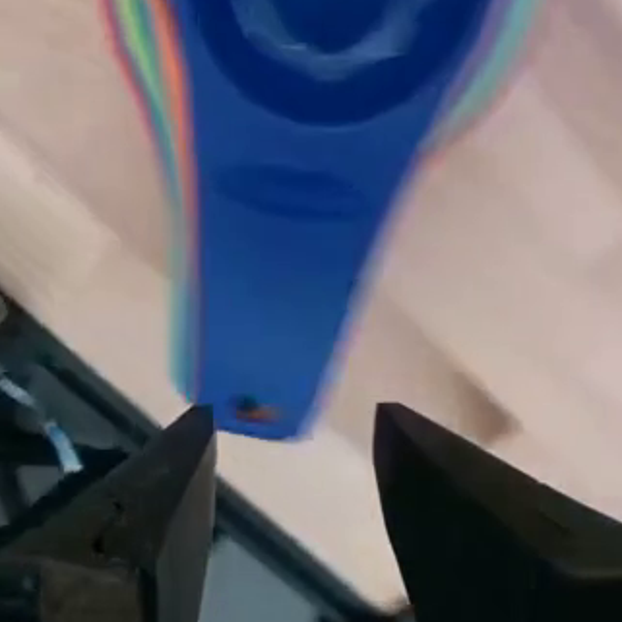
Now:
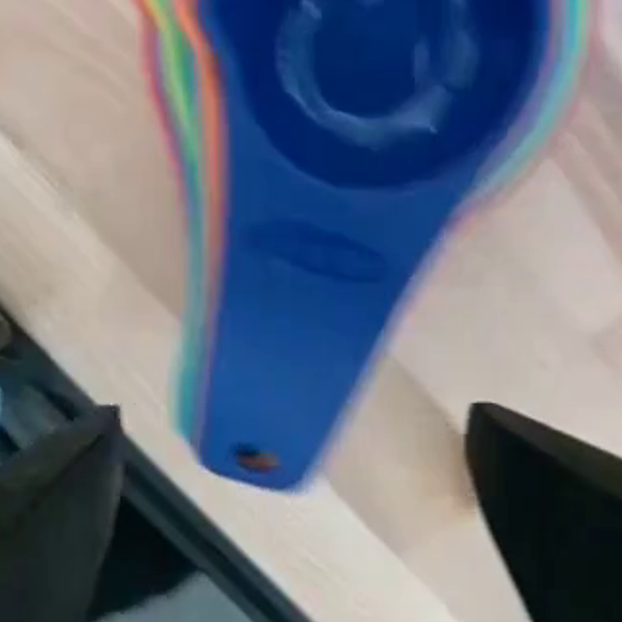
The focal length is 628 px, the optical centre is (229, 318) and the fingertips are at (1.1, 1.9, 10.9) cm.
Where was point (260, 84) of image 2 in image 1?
[217, 24]
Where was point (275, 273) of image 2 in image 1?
[250, 219]
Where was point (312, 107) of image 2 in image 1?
[273, 44]
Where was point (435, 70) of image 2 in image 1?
out of view
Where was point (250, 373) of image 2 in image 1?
[241, 322]
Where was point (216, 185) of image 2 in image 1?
[183, 135]
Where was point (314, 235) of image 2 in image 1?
[287, 177]
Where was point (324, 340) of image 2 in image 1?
[307, 281]
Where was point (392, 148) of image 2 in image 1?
[358, 78]
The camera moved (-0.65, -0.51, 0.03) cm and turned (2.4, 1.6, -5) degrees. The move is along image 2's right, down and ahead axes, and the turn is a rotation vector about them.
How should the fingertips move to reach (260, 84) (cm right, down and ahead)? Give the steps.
In image 1: (217, 24)
Lens distortion: small
Corrected for the turn = (217, 24) rotated by (-2.4, -1.6, 5) degrees = (224, 55)
Disparity in x = 224 - 260 = -36 px
Pixels from centre = 224 - 229 = -5 px
Depth = (focal length × move right - pixels from centre × move ahead) / disparity = (628 × (-0.65) - (-5) × 0.03) / (-36) = (-408.2 - (-0.15)) / (-36) = -408.05 / (-36) = 11.3 cm
Right of the camera = (x - centre x) × depth / focal length = (260 - 229) × 11.3 / 628 = 0.6 cm
Down from the camera = (y - centre y) × depth / focal length = (84 - 318) × 11.3 / 628 = -4.2 cm
From the fingertips = (right, down, depth) - fingertips = (0.6, -4.2, 11.3) - (1.1, 1.9, 10.9) = (-0.5, -6.1, 0.4) cm
Between the fingers? no
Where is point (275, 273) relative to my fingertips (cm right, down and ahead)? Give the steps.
In image 1: (250, 219)
Lens distortion: small
Corrected for the turn = (250, 219) rotated by (-2.4, -1.6, 5) degrees = (240, 247)
Disparity in x = 240 - 275 = -35 px
Pixels from centre = 240 - 229 = 11 px
Depth = (focal length × move right - pixels from centre × move ahead) / disparity = (628 × (-0.65) - 11 × 0.03) / (-35) = (-408.2 - 0.33) / (-35) = -408.53 / (-35) = 11.7 cm
Right of the camera = (x - centre x) × depth / focal length = (275 - 229) × 11.7 / 628 = 0.9 cm
Down from the camera = (y - centre y) × depth / focal length = (273 - 318) × 11.7 / 628 = -0.8 cm
From the fingertips = (right, down, depth) - fingertips = (0.9, -0.8, 11.7) - (1.1, 1.9, 10.9) = (-0.2, -2.7, 0.8) cm
Between the fingers? no
